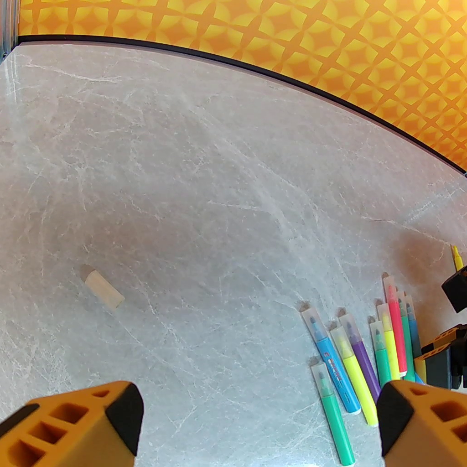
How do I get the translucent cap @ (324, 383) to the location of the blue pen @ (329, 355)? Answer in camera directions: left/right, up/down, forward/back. right by 0.7 cm; up by 2.7 cm; forward by 1.0 cm
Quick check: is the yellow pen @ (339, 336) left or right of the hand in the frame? right
